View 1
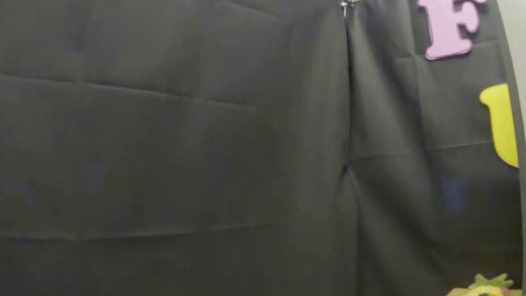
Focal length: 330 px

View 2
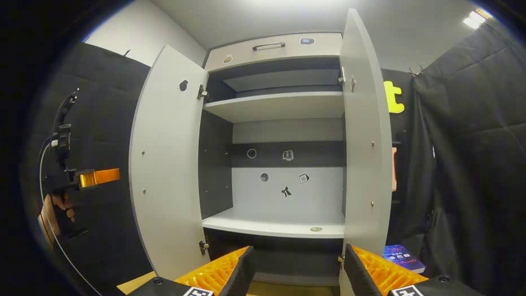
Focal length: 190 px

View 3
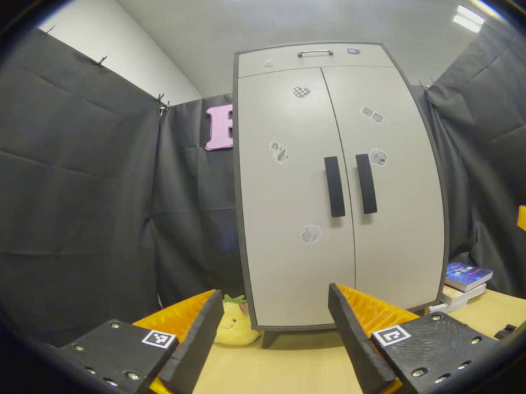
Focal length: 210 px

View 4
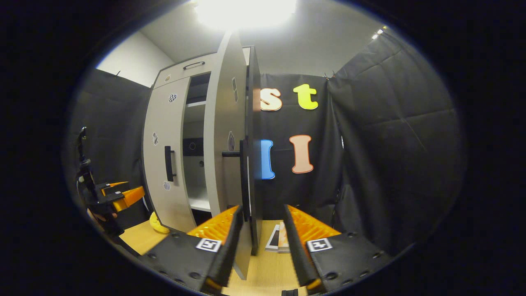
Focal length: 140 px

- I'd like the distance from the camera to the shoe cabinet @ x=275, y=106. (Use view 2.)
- 60.9 cm.
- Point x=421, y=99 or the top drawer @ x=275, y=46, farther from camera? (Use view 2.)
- Point x=421, y=99 is the farther one.
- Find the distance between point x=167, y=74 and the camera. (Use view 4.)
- 40.5 cm.
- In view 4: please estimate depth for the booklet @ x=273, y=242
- Roughly 51.3 cm.
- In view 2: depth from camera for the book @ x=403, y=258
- Somewhere near 40.6 cm.
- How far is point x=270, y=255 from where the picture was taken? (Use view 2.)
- Estimated at 59.6 cm.
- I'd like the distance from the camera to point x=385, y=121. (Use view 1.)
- Its depth is about 122.9 cm.
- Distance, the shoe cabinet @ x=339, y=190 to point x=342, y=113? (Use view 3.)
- Somewhere around 25.0 cm.
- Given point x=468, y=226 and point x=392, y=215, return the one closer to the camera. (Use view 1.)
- Closer: point x=468, y=226
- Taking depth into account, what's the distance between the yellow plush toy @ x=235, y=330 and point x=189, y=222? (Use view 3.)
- ~78.1 cm
